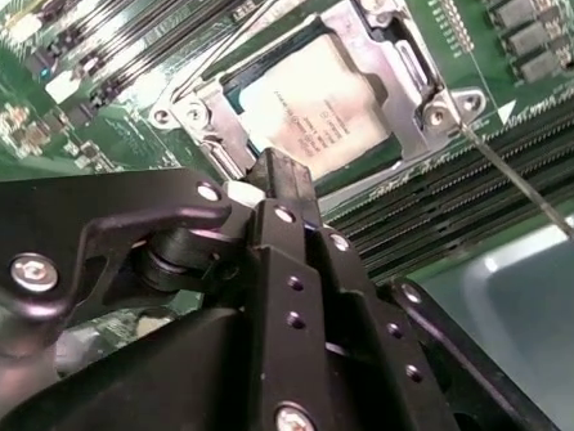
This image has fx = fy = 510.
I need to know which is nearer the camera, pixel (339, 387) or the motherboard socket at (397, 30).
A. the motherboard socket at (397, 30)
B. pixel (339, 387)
B

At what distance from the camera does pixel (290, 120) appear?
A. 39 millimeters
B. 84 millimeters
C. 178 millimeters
C

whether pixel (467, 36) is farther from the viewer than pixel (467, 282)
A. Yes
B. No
B

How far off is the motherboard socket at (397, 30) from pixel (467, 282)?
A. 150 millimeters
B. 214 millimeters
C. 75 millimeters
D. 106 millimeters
D

